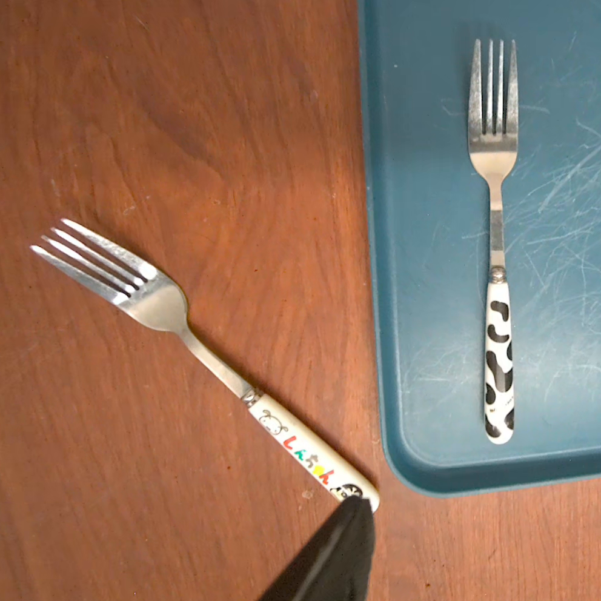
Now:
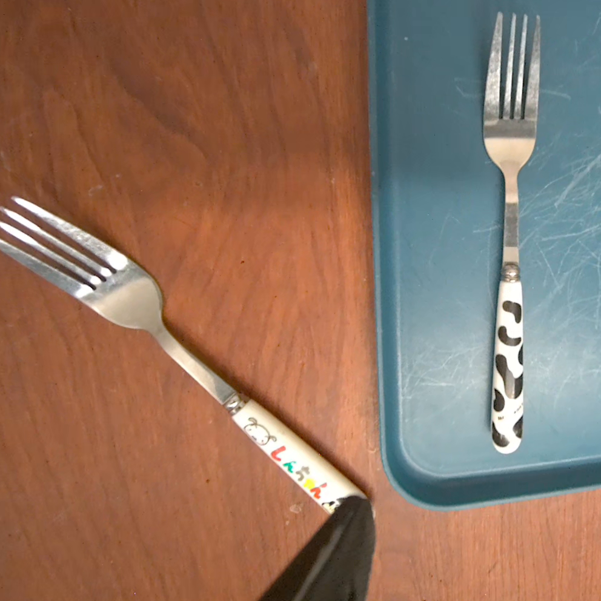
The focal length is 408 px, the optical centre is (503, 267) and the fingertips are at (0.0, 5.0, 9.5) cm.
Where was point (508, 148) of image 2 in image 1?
[492, 160]
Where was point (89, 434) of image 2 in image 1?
[127, 425]
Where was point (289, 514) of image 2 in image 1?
[302, 499]
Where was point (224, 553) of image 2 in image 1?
[244, 534]
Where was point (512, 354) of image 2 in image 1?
[501, 350]
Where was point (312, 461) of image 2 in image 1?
[321, 450]
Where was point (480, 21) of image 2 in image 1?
[462, 47]
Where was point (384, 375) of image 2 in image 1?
[383, 371]
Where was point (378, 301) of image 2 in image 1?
[376, 302]
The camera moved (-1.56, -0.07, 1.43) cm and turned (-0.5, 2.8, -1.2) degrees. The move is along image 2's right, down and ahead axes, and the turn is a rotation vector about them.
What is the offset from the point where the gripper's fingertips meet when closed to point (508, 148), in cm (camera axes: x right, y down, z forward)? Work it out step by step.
Same point in image 1: (492, 160)
Lens distortion: small
With the camera's turn undone = (492, 160) rotated by (0.5, -2.8, 1.2) degrees = (474, 156)
Parallax in x = 474 - 508 = -34 px
Pixels from centre = 474 - 503 = -29 px
Depth = (focal length * move right - pixels from centre * move ahead) / parallax = (408 * (-1.56) - (-29) * 1.43) / (-34) = (-636.48 - (-41.47)) / (-34) = -595.01 / (-34) = 17.5 cm
Right of the camera ~ 0.2 cm
Down from the camera ~ -4.8 cm
Offset = (right, down, depth) - fingertips = (0.2, -4.8, 17.5) - (0.0, 5.0, 9.5) = (0.2, -9.8, 8.0) cm
Would the fingertips close on that exact spot? no
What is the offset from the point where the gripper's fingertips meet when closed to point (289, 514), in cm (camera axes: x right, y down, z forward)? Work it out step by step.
Same point in image 1: (302, 499)
Lens distortion: small
With the camera's turn undone = (302, 499) rotated by (0.5, -2.8, 1.2) degrees = (273, 496)
Parallax in y = 496 - 514 = -18 px
Pixels from centre = 496 - 267 = 229 px
Depth = (focal length * move down - pixels from centre * move ahead) / parallax = (408 * (-0.07) - 229 * 1.43) / (-18) = (-28.56 - 327.47) / (-18) = -356.03 / (-18) = 19.8 cm
Right of the camera ~ -10.4 cm
Down from the camera ~ 11.2 cm
Offset = (right, down, depth) - fingertips = (-10.4, 11.2, 19.8) - (0.0, 5.0, 9.5) = (-10.4, 6.2, 10.3) cm
Would the fingertips close on that exact spot? no
